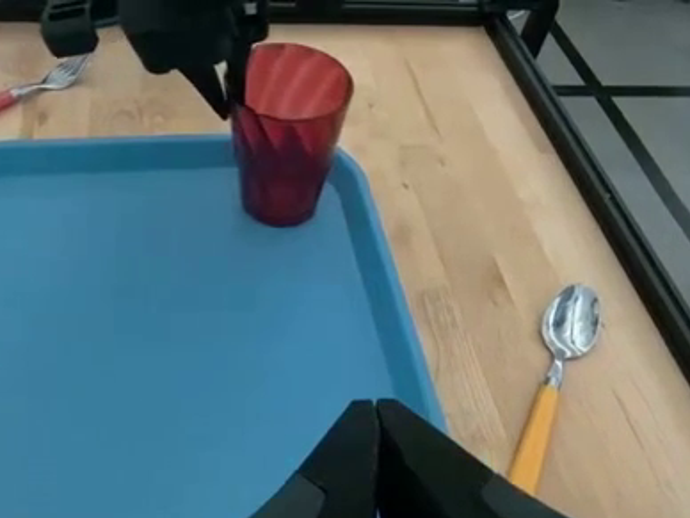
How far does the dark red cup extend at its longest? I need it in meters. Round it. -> 0.13 m
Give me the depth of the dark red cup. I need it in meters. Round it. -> 0.37 m
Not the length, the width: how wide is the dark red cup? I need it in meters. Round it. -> 0.07 m
